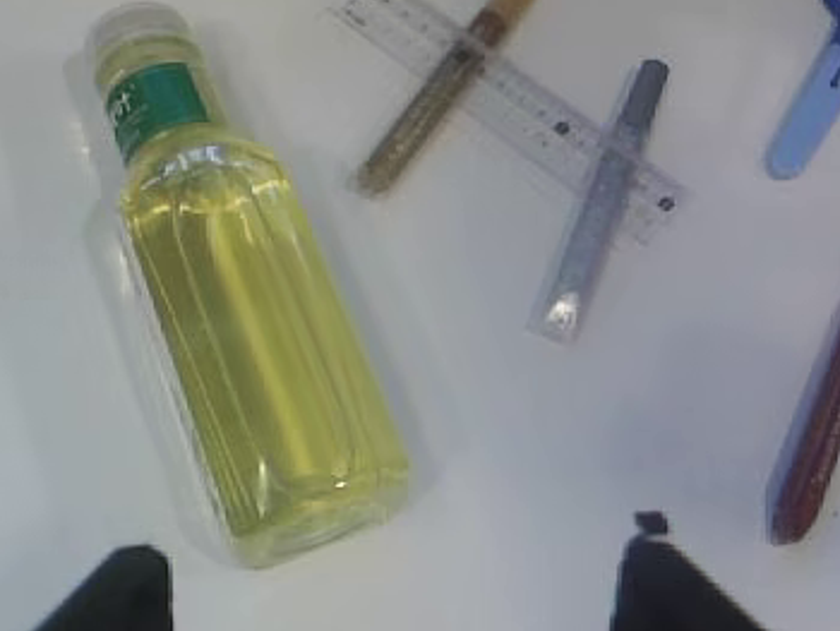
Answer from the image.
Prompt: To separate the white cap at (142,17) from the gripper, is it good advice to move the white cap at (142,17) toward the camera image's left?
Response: yes

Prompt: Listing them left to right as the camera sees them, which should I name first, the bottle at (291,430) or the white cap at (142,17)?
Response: the white cap

